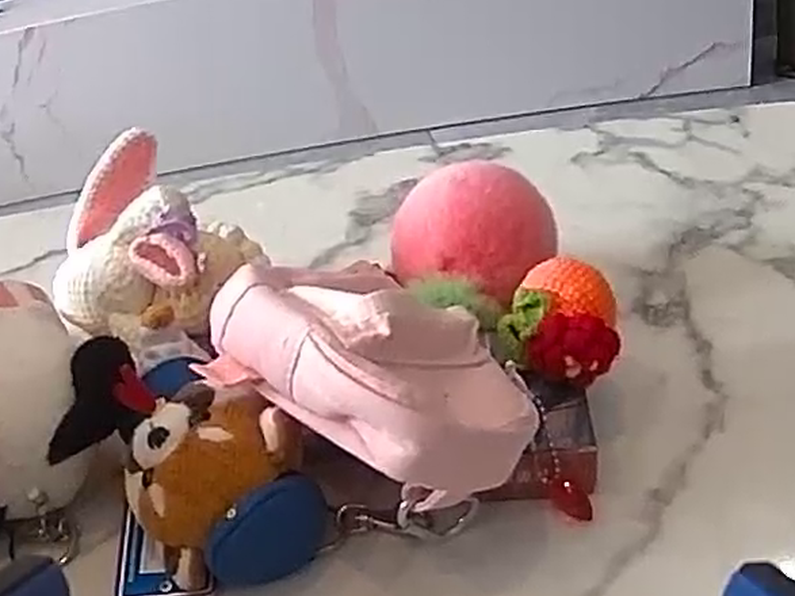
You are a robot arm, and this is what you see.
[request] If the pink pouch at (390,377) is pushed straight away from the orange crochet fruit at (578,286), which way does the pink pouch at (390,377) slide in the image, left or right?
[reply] left
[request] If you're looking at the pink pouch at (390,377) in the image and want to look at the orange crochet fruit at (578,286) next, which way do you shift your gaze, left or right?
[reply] right
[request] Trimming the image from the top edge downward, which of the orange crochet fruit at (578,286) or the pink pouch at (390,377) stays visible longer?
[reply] the pink pouch
